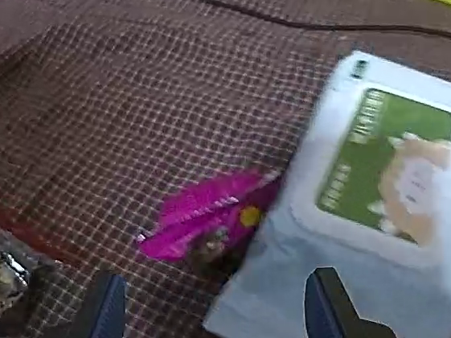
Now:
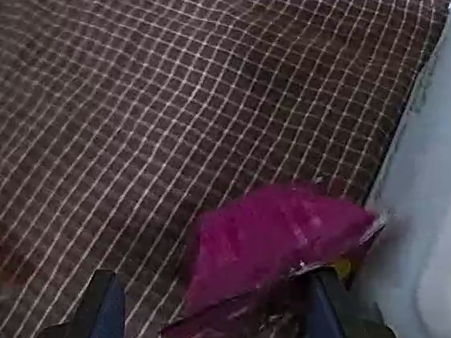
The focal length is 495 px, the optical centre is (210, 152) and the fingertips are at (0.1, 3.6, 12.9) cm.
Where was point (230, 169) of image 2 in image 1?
[190, 183]
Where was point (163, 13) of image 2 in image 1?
[144, 90]
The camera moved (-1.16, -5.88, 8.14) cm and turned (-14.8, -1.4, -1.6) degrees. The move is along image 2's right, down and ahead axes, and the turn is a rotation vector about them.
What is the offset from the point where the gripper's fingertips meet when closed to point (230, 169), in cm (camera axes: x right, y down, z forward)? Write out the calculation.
Same point in image 1: (190, 183)
Lens distortion: small
With the camera's turn undone = (190, 183) rotated by (14.8, 1.4, 1.6) degrees = (203, 53)
Shift in y = 53 − 169 = -116 px
Pixels from centre = 53 − 152 = -99 px
Depth = (focal length × move down − pixels from centre × move ahead) / shift = (495 × (-5.88) − (-99) × 8.14) / (-116) = (-2910.6 − (-805.86)) / (-116) = -2104.74 / (-116) = 18.1 cm
Right of the camera = (x − centre x) × depth / focal length = (230 − 210) × 18.1 / 495 = 0.7 cm
Down from the camera = (y − centre y) × depth / focal length = (169 − 152) × 18.1 / 495 = 0.6 cm
From the fingertips = (right, down, depth) − fingertips = (0.7, 0.6, 18.1) − (0.1, 3.6, 12.9) = (0.6, -3.0, 5.2) cm
Between the fingers? no
